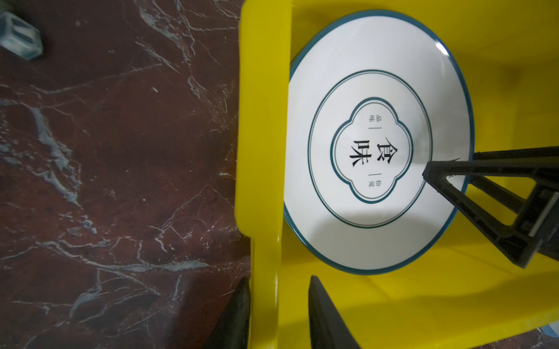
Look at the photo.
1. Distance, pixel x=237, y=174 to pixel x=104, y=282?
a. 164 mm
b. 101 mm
a. 164 mm
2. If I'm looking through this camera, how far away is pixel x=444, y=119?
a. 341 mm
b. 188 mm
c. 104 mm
b. 188 mm
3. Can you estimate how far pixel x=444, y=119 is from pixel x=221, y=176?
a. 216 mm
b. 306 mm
a. 216 mm
